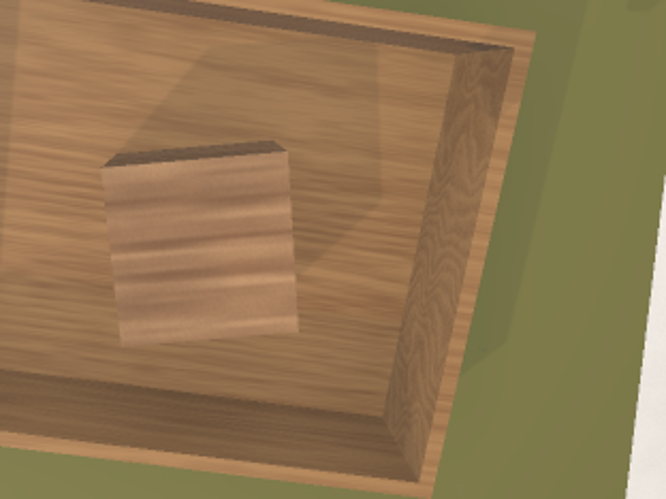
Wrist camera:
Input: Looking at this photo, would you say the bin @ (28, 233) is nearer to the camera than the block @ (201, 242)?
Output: nope
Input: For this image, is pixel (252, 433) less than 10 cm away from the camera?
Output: nope
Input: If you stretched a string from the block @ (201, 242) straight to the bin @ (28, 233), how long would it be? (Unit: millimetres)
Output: Somewhere around 72 mm.
